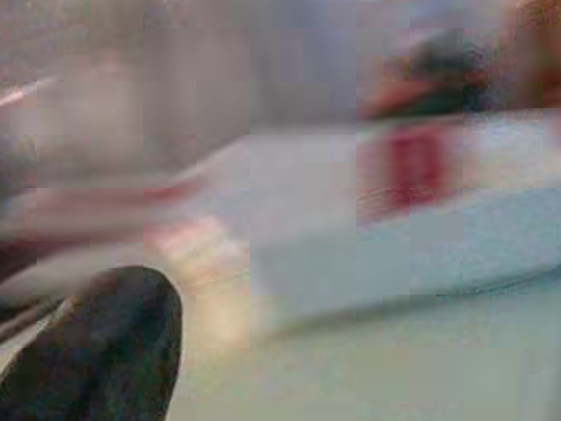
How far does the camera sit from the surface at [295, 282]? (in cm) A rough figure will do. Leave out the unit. 34
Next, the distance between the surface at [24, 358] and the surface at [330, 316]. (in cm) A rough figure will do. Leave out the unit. 26
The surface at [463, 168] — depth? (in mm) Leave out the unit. 336
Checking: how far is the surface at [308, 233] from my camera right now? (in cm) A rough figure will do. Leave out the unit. 33
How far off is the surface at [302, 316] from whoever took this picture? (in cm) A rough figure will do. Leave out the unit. 34
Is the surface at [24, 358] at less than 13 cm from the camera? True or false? true
